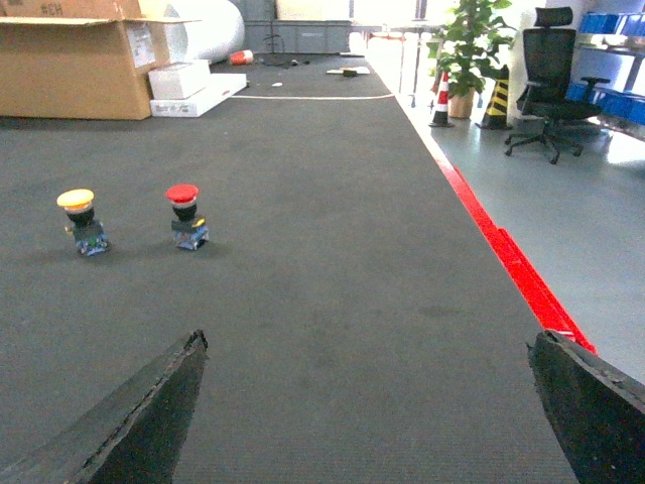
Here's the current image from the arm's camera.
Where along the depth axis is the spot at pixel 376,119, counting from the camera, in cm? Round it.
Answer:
The distance between the lens and the spot at pixel 376,119 is 117 centimetres.
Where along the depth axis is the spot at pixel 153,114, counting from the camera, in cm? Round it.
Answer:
The distance between the lens and the spot at pixel 153,114 is 118 centimetres.
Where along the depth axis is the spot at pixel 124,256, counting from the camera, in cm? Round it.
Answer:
The distance between the lens and the spot at pixel 124,256 is 52 centimetres.
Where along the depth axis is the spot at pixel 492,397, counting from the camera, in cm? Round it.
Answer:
The distance between the lens and the spot at pixel 492,397 is 34 centimetres.
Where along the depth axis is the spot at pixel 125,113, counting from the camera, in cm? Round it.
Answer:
The distance between the lens and the spot at pixel 125,113 is 113 centimetres.
